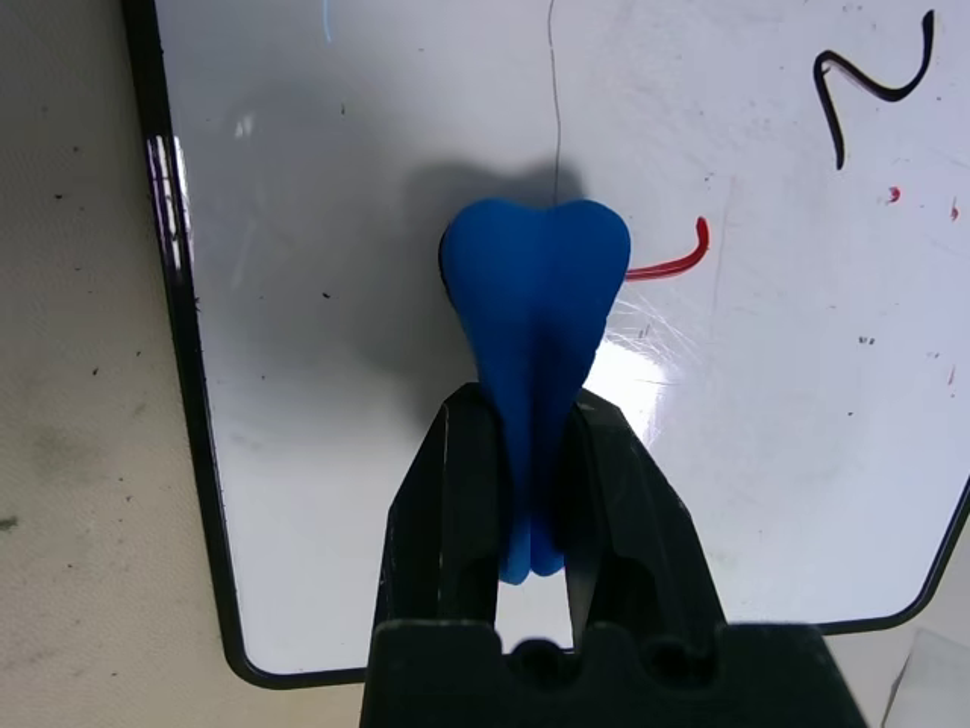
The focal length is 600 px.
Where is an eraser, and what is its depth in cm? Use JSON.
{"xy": [534, 304], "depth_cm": 10.8}
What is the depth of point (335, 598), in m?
0.163
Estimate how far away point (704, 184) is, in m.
0.130
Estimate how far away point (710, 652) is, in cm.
6.4
